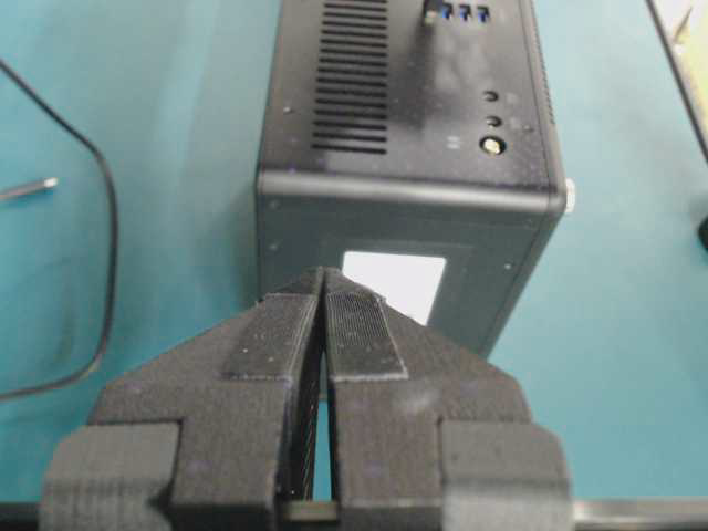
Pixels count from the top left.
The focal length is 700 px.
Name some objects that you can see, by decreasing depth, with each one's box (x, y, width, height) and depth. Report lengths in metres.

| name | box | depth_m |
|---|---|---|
| silver metal rod | [0, 177, 59, 24] | 0.492 |
| black object | [257, 0, 308, 355] | 0.284 |
| black object | [40, 269, 533, 262] | 0.069 |

